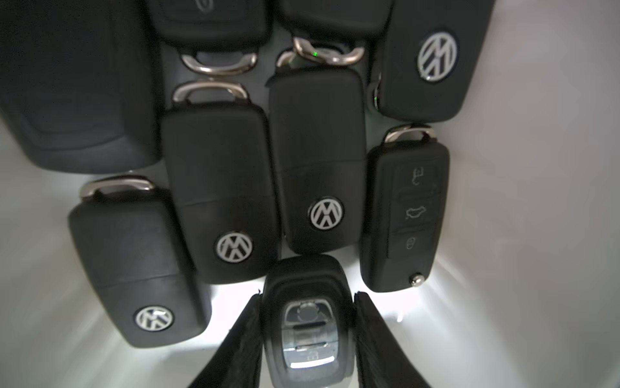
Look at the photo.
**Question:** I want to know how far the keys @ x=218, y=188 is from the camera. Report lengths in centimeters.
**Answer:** Its depth is about 6.8 cm.

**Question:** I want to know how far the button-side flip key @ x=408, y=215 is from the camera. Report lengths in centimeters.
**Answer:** Its depth is about 8.3 cm.

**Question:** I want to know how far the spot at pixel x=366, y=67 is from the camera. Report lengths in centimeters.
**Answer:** Its depth is about 7.2 cm.

